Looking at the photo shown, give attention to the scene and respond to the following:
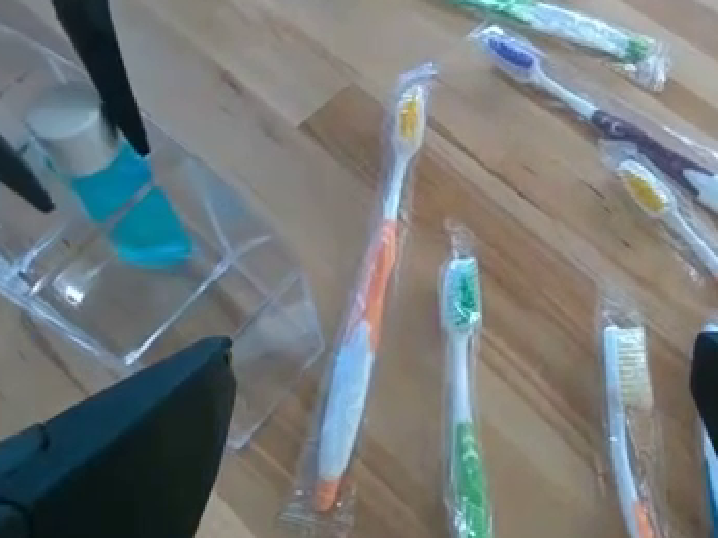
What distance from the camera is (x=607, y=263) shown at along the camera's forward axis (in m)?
0.281

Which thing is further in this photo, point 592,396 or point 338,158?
point 338,158

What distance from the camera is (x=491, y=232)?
290 mm

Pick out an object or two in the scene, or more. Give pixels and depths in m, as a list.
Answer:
- bottle [131,201]: 0.248 m

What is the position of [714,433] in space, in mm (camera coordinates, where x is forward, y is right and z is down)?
(97, 54, 25)

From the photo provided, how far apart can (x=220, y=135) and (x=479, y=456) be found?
0.187 metres

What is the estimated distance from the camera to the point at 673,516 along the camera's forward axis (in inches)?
9.27

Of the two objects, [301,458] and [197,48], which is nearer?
[301,458]

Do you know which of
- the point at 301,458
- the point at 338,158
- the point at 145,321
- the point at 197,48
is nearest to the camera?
the point at 301,458

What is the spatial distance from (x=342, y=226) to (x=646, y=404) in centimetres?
14.4

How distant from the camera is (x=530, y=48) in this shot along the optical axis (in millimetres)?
324

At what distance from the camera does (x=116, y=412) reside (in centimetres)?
8.0

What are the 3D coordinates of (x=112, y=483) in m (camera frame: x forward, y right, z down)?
(0.074, -0.026, 0.023)

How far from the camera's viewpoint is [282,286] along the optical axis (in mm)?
285

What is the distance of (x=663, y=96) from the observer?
0.314 m

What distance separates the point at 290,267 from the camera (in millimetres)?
289

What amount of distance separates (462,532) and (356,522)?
0.038 meters

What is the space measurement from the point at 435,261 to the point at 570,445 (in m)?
0.092
